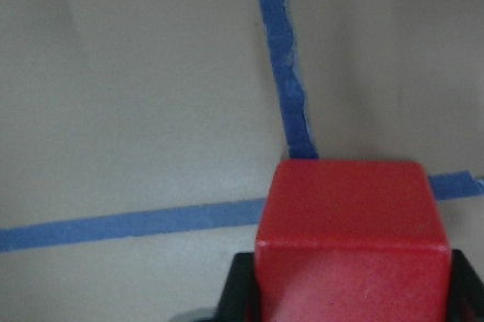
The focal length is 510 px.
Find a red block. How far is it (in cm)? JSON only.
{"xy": [354, 250], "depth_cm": 12.5}
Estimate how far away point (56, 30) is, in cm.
16.9
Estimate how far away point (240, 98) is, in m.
0.17
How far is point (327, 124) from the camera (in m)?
0.17
